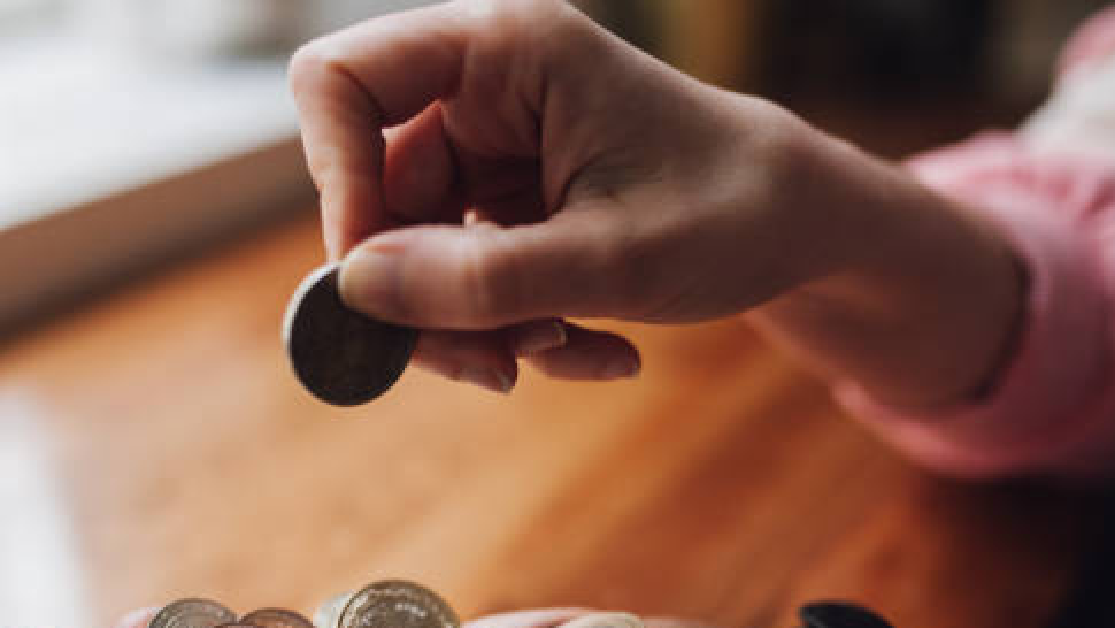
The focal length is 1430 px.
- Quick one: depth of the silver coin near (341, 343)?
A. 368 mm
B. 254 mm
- B
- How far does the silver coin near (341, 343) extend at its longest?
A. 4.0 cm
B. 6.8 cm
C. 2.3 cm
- C
